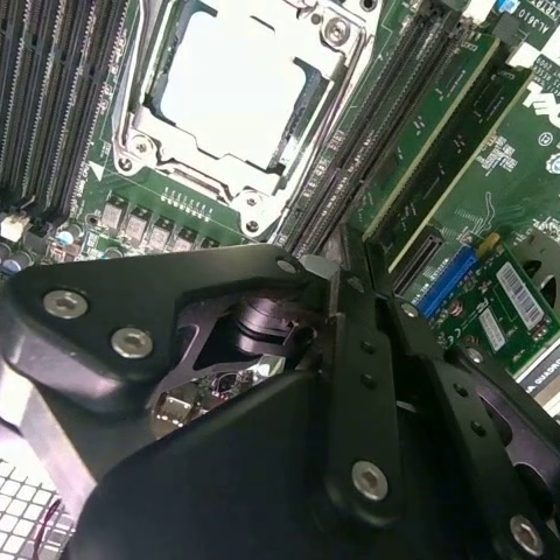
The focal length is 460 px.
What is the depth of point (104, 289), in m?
0.080
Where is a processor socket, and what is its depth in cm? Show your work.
Position in the image: (240, 98)
Edge pixels: (156, 40), (331, 127)
Size in the image = √((331 − 156)² + (127 − 40)²) = 195 px
Actual size ≈ 6.7 cm
Depth = focal length × actual size / size in the image = 460 × 6.7 / 195 = 15.8 cm
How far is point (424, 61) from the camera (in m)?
0.160
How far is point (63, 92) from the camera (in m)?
0.169
